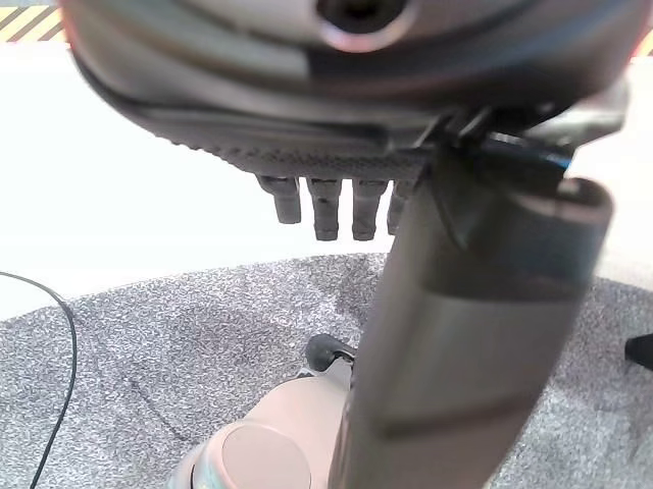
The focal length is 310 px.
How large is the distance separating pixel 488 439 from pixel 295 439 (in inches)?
6.81

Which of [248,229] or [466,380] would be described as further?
[248,229]

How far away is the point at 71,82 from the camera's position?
558mm

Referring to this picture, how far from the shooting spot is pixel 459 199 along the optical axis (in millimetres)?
62

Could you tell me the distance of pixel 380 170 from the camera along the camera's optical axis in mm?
81

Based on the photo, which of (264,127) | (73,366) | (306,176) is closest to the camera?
(264,127)

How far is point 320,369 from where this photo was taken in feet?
1.623

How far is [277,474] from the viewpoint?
184 mm

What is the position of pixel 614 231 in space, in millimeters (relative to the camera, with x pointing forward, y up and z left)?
(576, 48, -516)

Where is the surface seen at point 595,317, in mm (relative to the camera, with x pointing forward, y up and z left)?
(545, -107, -453)

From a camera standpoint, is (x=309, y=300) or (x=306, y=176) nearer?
(x=306, y=176)

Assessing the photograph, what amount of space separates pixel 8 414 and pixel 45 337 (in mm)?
136

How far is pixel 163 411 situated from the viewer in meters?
0.507

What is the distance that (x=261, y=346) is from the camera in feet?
1.730

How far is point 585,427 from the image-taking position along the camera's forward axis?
1.703 ft

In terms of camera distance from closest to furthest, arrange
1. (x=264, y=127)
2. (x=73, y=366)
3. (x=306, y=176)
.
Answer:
1. (x=264, y=127)
2. (x=306, y=176)
3. (x=73, y=366)

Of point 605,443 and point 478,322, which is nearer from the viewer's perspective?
point 478,322

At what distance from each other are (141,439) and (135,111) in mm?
619

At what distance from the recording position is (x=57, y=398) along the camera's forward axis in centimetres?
49.8

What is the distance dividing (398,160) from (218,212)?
1.748 feet

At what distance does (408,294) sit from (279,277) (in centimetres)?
48.7

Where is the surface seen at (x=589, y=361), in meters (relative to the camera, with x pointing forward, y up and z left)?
(0.534, -0.182, -0.433)
